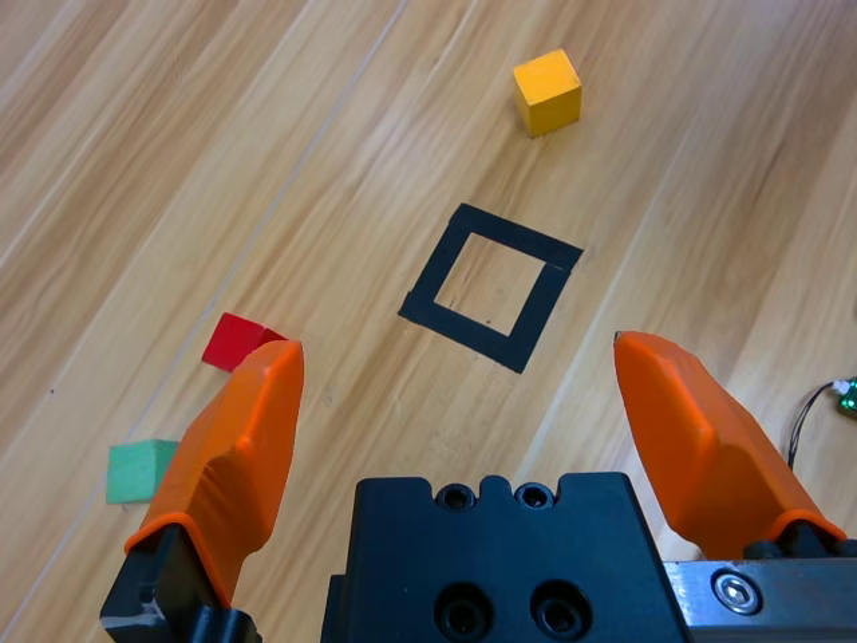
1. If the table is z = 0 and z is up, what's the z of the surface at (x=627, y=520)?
The surface at (x=627, y=520) is 27.8cm above the table.
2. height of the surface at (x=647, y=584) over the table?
The surface at (x=647, y=584) is 28.5cm above the table.
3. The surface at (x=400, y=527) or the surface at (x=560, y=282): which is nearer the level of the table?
The one that's lower is the surface at (x=560, y=282).
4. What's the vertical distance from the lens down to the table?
The camera is 36.2cm above the table.
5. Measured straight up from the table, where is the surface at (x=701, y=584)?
Measured up from the table, the surface at (x=701, y=584) is at 27.9cm.
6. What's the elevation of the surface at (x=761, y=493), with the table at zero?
Measured up from the table, the surface at (x=761, y=493) is at 26.1cm.
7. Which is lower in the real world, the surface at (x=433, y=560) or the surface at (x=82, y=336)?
The one that's lower is the surface at (x=82, y=336).
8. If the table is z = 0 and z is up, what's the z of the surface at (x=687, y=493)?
Relative to the table, the height of the surface at (x=687, y=493) is 24.7cm.
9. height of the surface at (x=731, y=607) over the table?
The surface at (x=731, y=607) is 28.0cm above the table.
